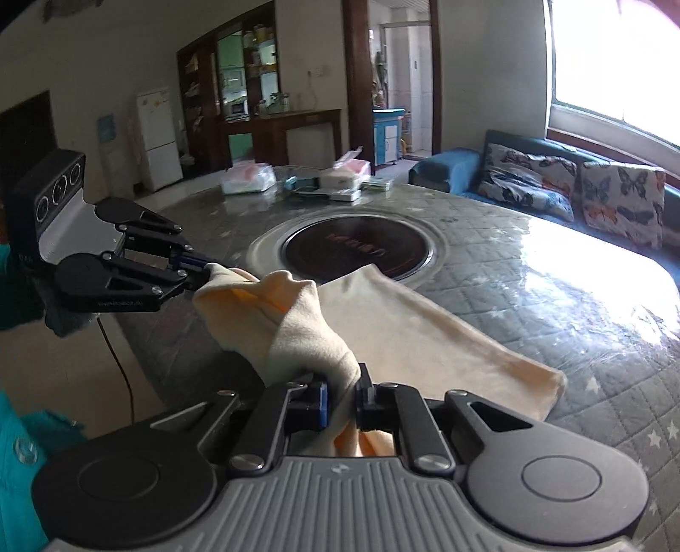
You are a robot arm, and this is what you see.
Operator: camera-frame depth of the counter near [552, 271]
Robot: about 41.1 cm
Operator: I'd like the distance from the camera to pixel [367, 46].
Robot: about 211.5 cm
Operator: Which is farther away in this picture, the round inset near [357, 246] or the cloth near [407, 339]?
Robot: the round inset
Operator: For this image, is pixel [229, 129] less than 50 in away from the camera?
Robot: no
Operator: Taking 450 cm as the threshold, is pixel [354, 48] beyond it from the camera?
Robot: no
